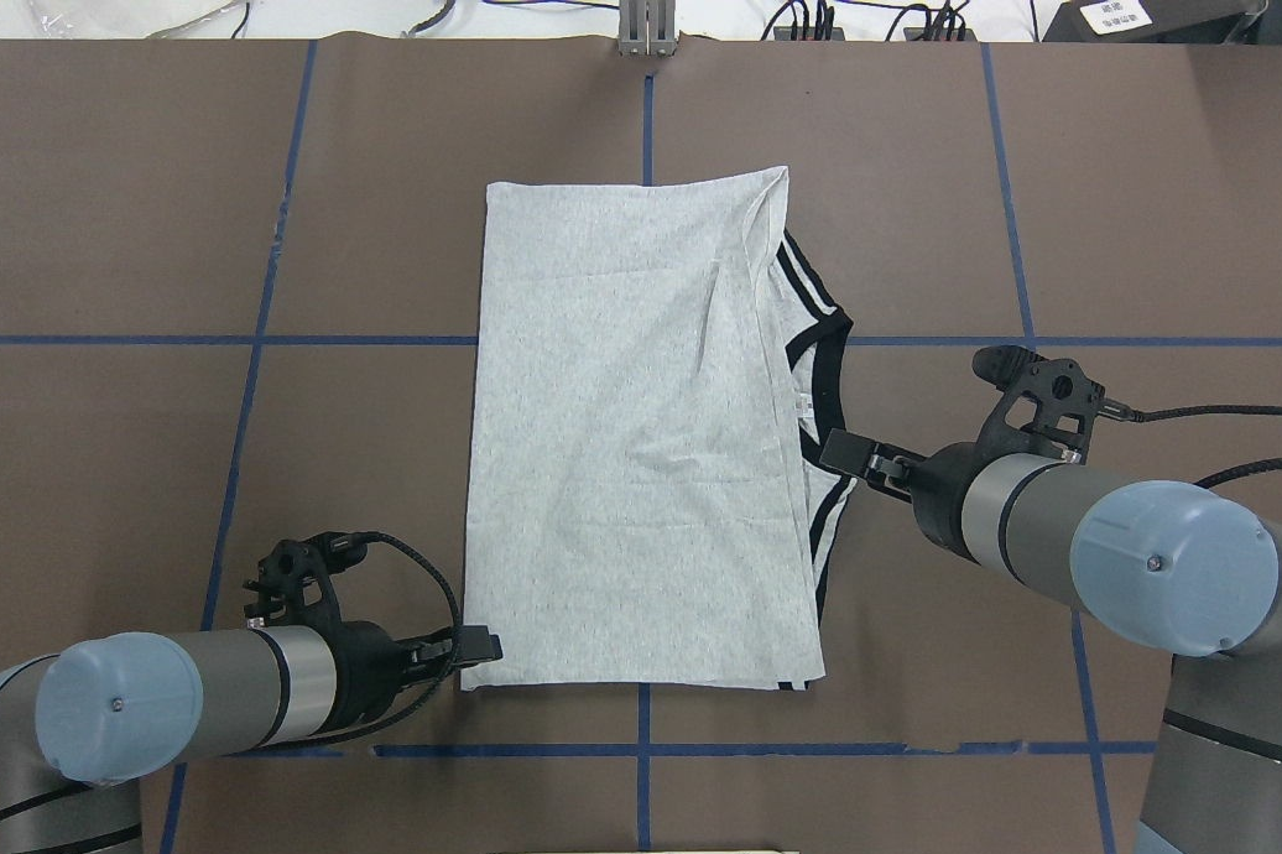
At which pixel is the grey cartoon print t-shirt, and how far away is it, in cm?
(651, 508), 82.7 cm
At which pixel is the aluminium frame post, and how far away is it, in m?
(645, 27), 0.992 m
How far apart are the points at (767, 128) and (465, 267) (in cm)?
38.0
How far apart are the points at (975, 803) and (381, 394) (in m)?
0.674
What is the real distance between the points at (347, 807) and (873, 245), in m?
0.752
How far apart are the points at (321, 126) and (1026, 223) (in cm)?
79.7
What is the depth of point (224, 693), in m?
0.497
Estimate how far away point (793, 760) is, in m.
0.759
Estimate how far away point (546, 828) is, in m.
0.733
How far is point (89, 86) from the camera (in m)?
1.013
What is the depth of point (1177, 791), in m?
0.445
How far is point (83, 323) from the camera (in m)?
0.896
